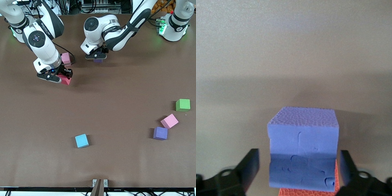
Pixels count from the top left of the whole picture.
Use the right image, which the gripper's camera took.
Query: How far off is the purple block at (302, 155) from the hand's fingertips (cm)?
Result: 4.7 cm
